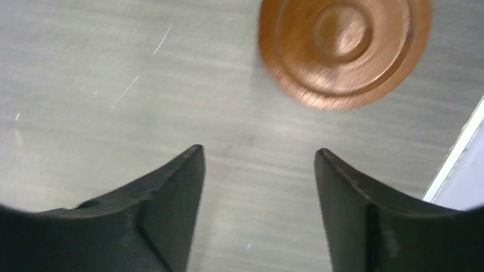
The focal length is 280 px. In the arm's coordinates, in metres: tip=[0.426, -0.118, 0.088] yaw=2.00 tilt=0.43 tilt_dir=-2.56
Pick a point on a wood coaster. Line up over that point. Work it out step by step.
Wood coaster: pixel (344, 19)
Spot straight below the gripper: (267, 97)
Offset right in the picture ≈ 0.048 m
Offset up in the picture ≈ 0.060 m
Picture right, in the arm's axes = (cos(yaw), sin(yaw)) = (cos(2.00), sin(2.00)) = (-0.416, 0.909)
Picture up, in the arm's axes = (-sin(yaw), cos(yaw)) = (-0.909, -0.416)
Move = offset right · picture right + offset up · picture up = 0.048 · (-0.416, 0.909) + 0.060 · (-0.909, -0.416) = (-0.075, 0.019) m
New position = tip + move = (0.426, -0.118) + (-0.075, 0.019) = (0.351, -0.099) m
Length of the move = √((-0.075)² + 0.019²) = 0.077 m
Already lined up (within 0.02 m)? 0.077 ≥ 0.02, so no
